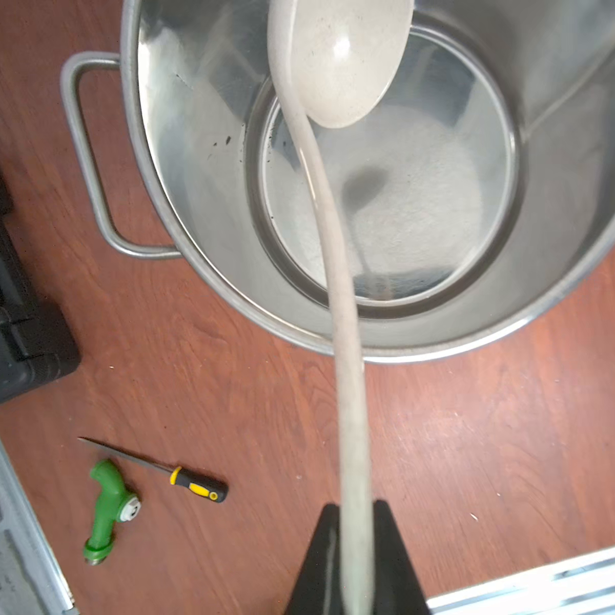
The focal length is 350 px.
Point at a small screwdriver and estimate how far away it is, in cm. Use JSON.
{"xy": [208, 488], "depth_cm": 36.0}
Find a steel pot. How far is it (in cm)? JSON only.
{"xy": [492, 176], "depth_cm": 31.3}
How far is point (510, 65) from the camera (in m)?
0.285
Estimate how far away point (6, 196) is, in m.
0.337
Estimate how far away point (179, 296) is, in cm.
35.3
